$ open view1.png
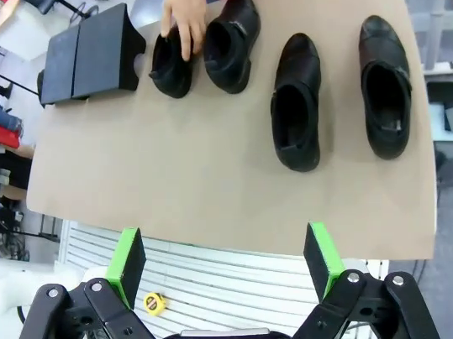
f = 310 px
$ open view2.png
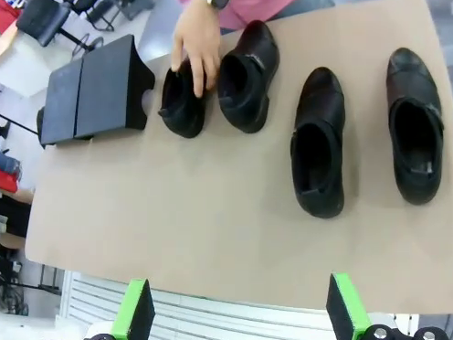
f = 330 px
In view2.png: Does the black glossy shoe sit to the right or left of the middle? Right.
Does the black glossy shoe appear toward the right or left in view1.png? Right.
